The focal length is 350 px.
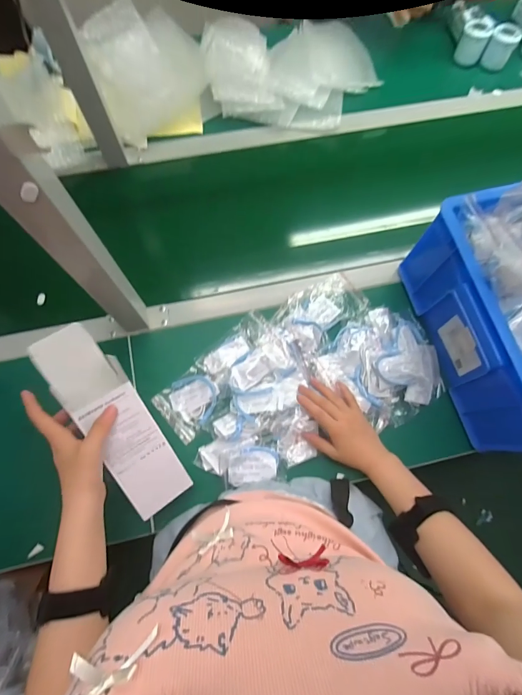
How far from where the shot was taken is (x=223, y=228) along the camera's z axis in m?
1.04

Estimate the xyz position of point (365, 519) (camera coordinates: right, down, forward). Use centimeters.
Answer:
(12.5, 20.5, 41.5)

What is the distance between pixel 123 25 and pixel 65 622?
0.93 metres

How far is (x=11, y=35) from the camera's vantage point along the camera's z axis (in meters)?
0.72

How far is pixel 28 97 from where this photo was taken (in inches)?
26.04

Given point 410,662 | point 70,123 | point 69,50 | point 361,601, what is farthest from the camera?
point 70,123

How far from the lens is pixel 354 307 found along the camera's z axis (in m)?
0.59

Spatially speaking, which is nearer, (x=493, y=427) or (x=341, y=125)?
(x=493, y=427)

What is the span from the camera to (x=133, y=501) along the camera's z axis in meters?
0.42

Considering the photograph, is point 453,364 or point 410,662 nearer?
point 410,662

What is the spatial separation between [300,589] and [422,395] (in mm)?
409

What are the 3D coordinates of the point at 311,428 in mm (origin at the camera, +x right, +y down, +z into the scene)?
(75, 122, 523)

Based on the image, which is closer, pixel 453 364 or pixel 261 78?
pixel 453 364

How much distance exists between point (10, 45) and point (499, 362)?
1083mm

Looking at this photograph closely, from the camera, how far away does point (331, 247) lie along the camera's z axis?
40.81 inches

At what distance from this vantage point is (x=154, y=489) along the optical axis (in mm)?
431

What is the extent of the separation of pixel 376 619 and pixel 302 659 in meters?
0.05

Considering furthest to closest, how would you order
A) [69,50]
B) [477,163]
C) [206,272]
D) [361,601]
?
[206,272] → [477,163] → [69,50] → [361,601]

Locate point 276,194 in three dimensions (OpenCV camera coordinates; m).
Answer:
(0.045, -0.427, 0.976)

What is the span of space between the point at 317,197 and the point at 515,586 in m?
0.90

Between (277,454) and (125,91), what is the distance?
71.4cm

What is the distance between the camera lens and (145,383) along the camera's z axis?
0.55 metres

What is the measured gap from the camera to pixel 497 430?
0.48 meters
